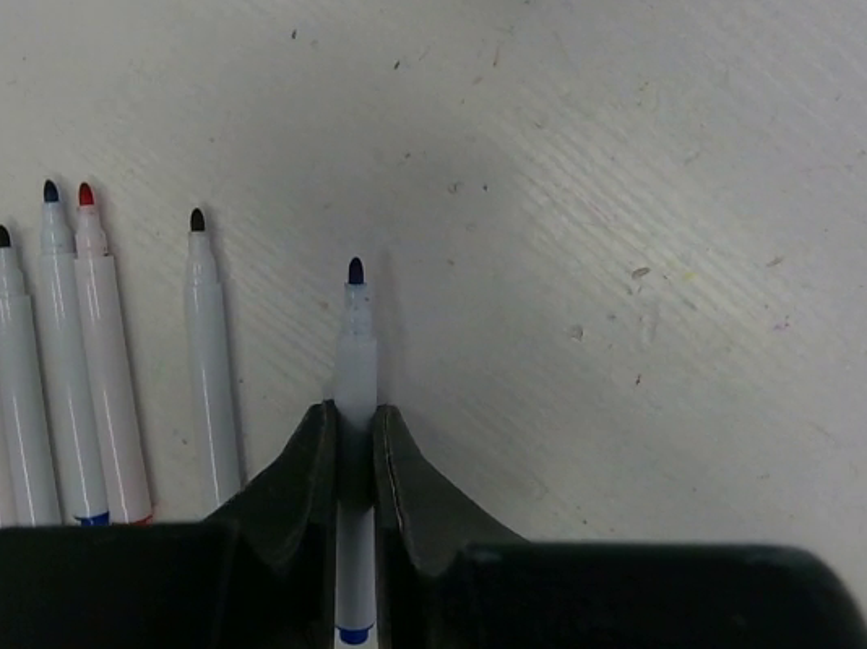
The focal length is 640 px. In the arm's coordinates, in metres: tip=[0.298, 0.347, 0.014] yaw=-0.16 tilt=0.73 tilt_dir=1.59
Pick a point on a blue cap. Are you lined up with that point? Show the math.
Blue cap: at (349, 636)
Where the gripper would land if it went straight down: (354, 391)
Error right in the image ≈ -0.001 m
Error up in the image ≈ -0.061 m
Image right, in the arm's axes = (cos(yaw), sin(yaw)) = (cos(-0.16), sin(-0.16)) = (0.987, -0.159)
Image up, in the arm's axes = (-sin(yaw), cos(yaw)) = (0.159, 0.987)
Move = error right · image right + error up · image up = -0.001 · (0.987, -0.159) + (-0.061) · (0.159, 0.987) = (-0.011, -0.060) m
New position = tip + move = (0.298, 0.347) + (-0.011, -0.060) = (0.287, 0.287) m
Distance to move = √((-0.011)² + (-0.060)²) = 0.061 m
Lined up (within 0.02 m)? 0.061 ≥ 0.02, so no
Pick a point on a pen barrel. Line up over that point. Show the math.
Pen barrel: at (96, 271)
Where the gripper would land if it went straight down: (354, 391)
Error right in the image ≈ -0.063 m
Error up in the image ≈ 0.027 m
Image right, in the arm's axes = (cos(yaw), sin(yaw)) = (cos(-0.16), sin(-0.16)) = (0.987, -0.159)
Image up, in the arm's axes = (-sin(yaw), cos(yaw)) = (0.159, 0.987)
Move = error right · image right + error up · image up = -0.063 · (0.987, -0.159) + 0.027 · (0.159, 0.987) = (-0.058, 0.037) m
New position = tip + move = (0.298, 0.347) + (-0.058, 0.037) = (0.240, 0.384) m
Distance to move = √((-0.058)² + 0.037²) = 0.069 m
Lined up before the move (within 0.02 m)? 0.069 ≥ 0.02, so no
